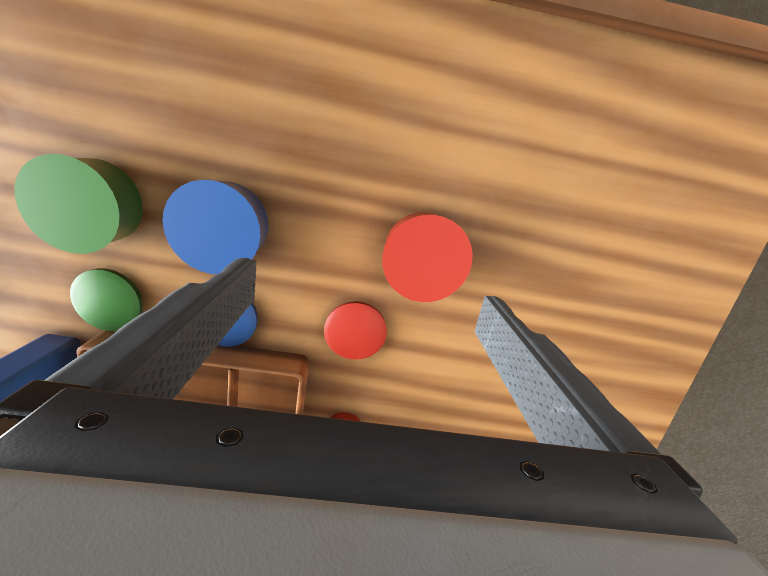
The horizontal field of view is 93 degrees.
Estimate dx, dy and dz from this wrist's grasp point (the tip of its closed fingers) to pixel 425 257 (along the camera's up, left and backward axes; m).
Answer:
(0.038, -0.052, -0.184)

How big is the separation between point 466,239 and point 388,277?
9.3cm

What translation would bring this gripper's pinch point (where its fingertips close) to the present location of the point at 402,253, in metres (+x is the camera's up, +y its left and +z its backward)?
(0.042, -0.028, -0.181)

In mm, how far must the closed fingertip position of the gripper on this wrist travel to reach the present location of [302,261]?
252

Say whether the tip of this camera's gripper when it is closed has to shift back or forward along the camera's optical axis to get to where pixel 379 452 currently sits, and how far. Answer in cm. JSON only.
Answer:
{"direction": "back", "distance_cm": 13.8}

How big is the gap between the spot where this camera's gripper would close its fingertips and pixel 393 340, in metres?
0.281

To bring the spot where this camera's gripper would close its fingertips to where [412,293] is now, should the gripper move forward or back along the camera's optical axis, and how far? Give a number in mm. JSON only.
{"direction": "forward", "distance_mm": 197}

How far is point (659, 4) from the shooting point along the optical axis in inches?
13.44

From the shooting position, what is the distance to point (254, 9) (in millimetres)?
353

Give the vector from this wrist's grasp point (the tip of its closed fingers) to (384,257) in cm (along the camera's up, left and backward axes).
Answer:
(3.8, -0.8, -18.2)

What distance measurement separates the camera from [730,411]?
1.584m

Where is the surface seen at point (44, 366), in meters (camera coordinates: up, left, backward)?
(-0.089, 0.383, -0.410)

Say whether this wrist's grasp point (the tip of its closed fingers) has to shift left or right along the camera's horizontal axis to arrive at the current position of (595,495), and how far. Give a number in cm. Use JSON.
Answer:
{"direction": "right", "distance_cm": 4.8}

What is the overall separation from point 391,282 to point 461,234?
3.57 inches

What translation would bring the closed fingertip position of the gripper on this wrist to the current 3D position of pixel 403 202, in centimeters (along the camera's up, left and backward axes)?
(10.4, -3.0, -21.2)

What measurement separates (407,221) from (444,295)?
0.094 metres

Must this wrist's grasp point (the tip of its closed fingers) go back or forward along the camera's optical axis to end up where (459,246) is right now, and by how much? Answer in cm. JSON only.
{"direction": "forward", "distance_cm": 18.1}

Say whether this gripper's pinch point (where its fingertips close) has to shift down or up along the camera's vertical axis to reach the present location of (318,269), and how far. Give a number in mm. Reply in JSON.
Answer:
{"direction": "up", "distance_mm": 28}

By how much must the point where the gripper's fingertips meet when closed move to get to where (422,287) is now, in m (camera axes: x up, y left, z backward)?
(0.006, -0.050, -0.195)

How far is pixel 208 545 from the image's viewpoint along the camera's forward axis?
0.158ft
